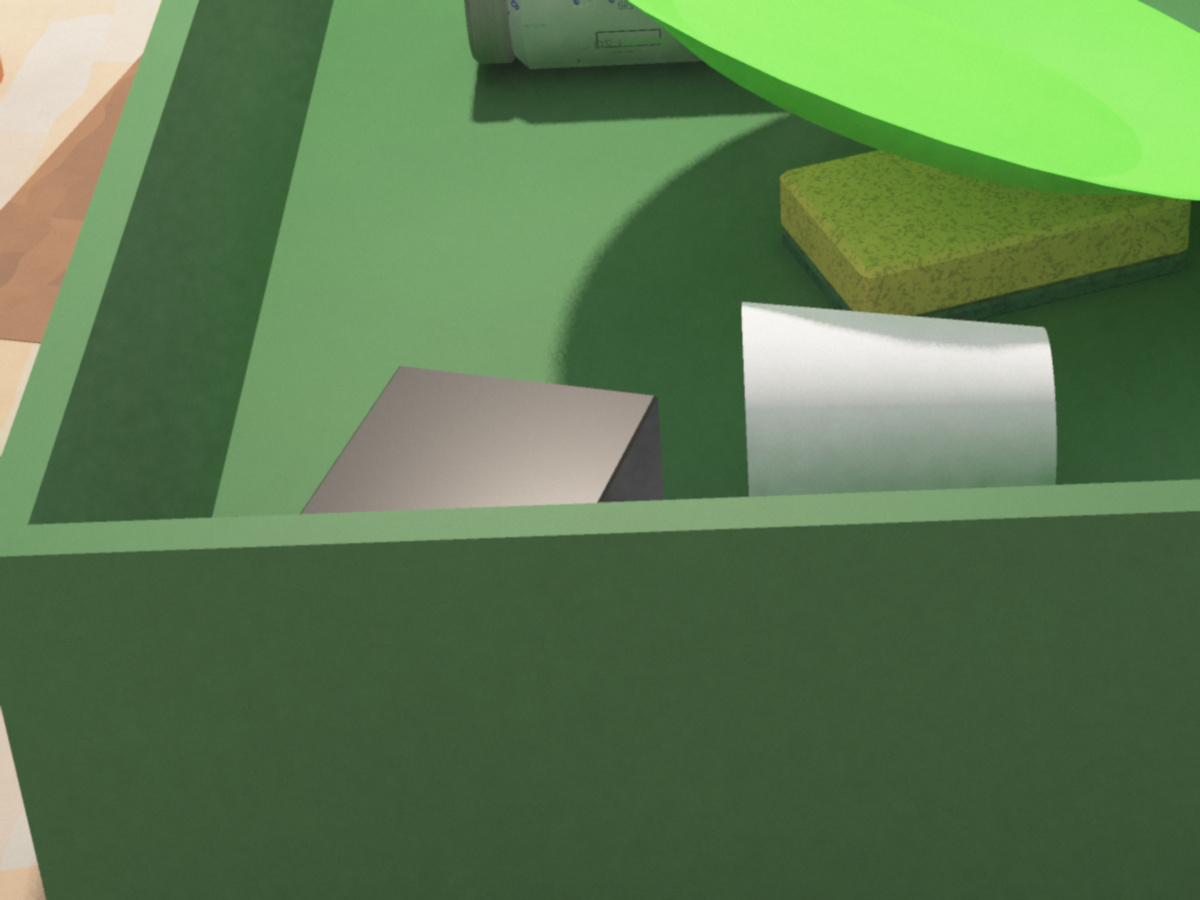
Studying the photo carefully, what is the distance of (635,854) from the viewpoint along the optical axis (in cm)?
63.5

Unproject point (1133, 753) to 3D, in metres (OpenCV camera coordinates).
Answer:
(0.116, 0.066, 0.615)

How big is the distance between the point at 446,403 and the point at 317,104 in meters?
0.326

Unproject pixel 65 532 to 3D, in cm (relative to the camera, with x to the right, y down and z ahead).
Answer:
(-11.3, 1.7, 59.8)

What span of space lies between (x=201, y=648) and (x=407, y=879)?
7.8 centimetres

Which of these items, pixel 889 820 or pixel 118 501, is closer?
pixel 889 820

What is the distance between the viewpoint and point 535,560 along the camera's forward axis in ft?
1.933

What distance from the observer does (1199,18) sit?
3.361 ft

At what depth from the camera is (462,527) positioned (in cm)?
59.0

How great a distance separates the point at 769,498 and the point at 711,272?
31.4cm

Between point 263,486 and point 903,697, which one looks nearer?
point 903,697

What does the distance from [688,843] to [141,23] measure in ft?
1.821

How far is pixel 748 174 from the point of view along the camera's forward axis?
0.950 metres

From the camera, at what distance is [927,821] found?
62.7cm

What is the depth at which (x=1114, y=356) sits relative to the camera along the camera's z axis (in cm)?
84.3

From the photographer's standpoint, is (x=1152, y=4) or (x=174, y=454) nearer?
(x=174, y=454)

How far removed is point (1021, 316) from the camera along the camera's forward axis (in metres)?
0.864

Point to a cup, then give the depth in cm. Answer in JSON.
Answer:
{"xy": [894, 402], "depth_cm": 73.2}
